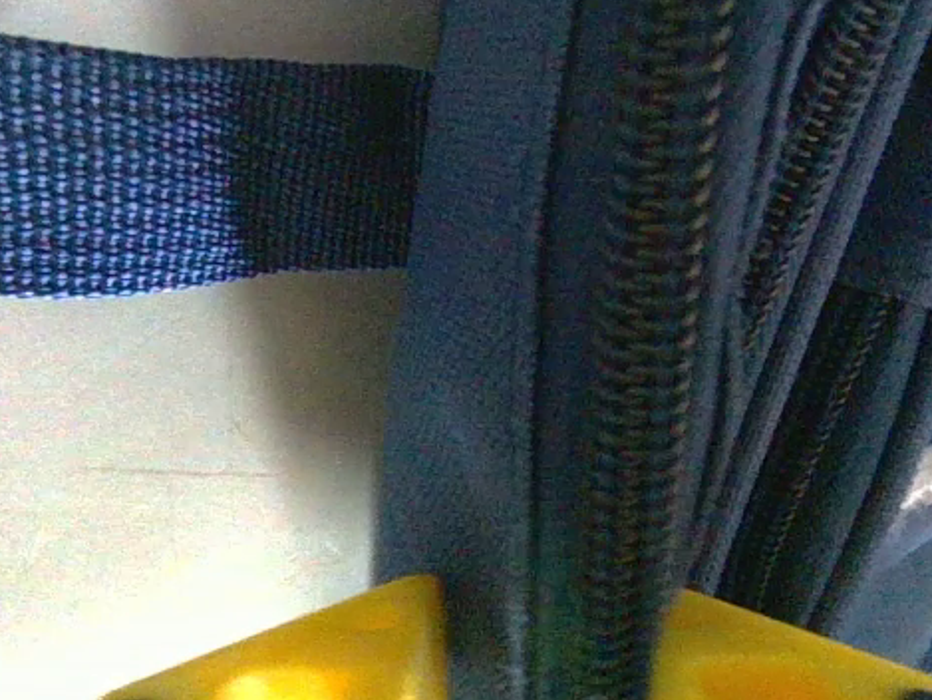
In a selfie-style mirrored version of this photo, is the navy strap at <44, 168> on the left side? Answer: No
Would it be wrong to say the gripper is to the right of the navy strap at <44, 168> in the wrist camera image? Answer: No
